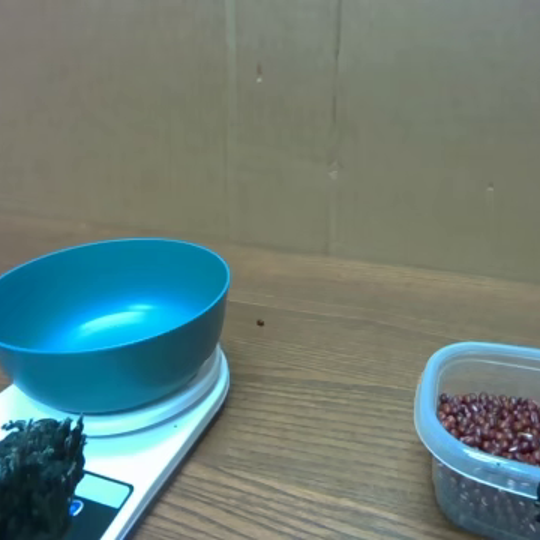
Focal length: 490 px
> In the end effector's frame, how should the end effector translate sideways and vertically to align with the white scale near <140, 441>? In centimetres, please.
11.8 cm left, then 16.0 cm down
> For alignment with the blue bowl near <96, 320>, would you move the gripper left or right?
left
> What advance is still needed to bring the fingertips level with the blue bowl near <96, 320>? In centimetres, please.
27.1 cm
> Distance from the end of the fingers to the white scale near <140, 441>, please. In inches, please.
10.1 in
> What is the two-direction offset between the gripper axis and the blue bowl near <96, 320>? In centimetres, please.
18.6 cm left, then 13.3 cm down
